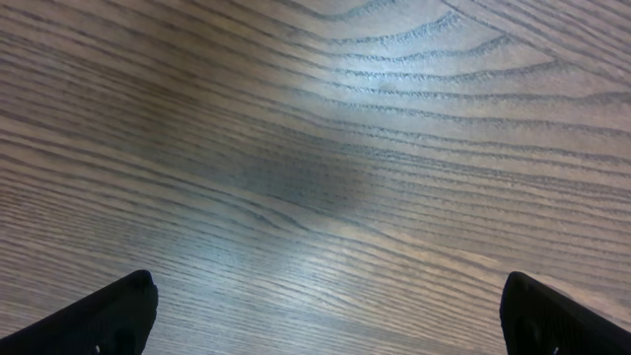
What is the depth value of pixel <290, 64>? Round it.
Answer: ~6 inches
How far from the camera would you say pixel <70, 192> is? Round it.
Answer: ~7 inches
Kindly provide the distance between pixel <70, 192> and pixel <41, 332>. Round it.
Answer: ~5 inches
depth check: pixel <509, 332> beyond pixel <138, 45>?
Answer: no
